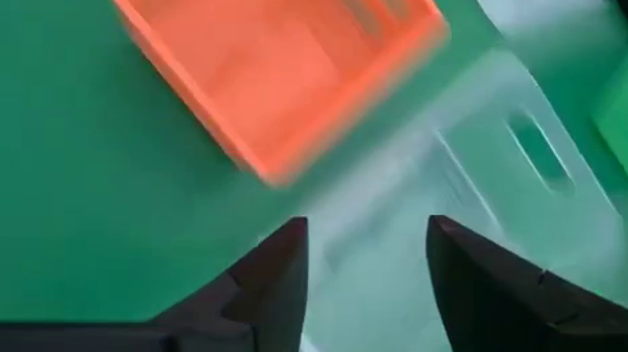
Prompt: camera to pixel <398, 297> distance pls
Use inches.
Response: The camera is 10.9 in from pixel <398, 297>.

Prompt: What is the distance between the camera and pixel <139, 27>? Use inches.
Response: That's 6.9 in.

Prompt: Where along the depth axis is pixel <482, 18>, counting from the camera? Use inches.
Response: Estimated at 14.1 in.

Prompt: Need depth of pixel <71, 196> from the camera. Use inches.
Response: About 8.2 in.

Prompt: How far is pixel <564, 132> beyond pixel <296, 230> as seen from the camera? Use inches.
Response: Close to 11.2 in.

Prompt: How far away from the viewer does pixel <448, 160> sit? Use inches.
Response: Somewhere near 12.3 in.

